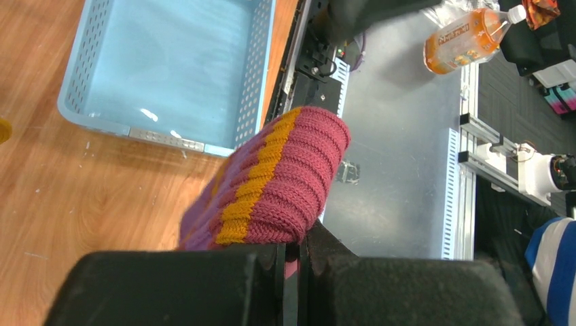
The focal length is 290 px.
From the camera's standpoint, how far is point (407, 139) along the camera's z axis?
2.169 ft

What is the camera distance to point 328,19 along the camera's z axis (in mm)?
509

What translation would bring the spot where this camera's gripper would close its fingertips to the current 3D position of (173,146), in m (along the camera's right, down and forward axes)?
(-0.135, -0.041, 0.181)

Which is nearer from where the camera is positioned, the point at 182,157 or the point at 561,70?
the point at 182,157

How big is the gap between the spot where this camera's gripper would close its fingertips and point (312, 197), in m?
0.047

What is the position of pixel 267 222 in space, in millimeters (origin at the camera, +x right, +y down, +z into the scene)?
(-8, 18, 92)

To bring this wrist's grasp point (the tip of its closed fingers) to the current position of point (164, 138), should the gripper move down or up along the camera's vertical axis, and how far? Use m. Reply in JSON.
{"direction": "up", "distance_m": 0.049}

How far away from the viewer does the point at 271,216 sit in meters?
0.093

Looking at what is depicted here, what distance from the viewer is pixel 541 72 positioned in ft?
10.279

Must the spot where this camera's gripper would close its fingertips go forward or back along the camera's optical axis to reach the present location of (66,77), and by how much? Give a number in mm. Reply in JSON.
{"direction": "forward", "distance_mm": 135}

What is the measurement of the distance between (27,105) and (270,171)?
0.378 m

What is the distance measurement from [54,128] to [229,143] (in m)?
0.212

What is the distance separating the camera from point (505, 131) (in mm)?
2683

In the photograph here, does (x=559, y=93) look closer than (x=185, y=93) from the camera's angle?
No

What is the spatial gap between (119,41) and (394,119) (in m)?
0.532

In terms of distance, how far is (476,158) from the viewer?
0.751 m

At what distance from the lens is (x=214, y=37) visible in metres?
0.457

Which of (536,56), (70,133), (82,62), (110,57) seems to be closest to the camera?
(82,62)

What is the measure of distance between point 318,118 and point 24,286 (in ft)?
1.244

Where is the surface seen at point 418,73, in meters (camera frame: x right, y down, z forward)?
(0.311, -0.229, 0.721)

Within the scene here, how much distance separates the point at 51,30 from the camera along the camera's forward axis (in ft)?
1.161

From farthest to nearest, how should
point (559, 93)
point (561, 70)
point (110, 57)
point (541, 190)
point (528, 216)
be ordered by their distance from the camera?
point (559, 93) → point (561, 70) → point (528, 216) → point (541, 190) → point (110, 57)

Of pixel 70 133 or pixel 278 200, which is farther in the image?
pixel 70 133

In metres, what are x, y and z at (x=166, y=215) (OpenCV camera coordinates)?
(-0.169, 0.066, 0.388)

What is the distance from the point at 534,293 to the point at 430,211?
482 mm

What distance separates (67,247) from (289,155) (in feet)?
1.151

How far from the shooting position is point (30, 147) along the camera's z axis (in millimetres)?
328
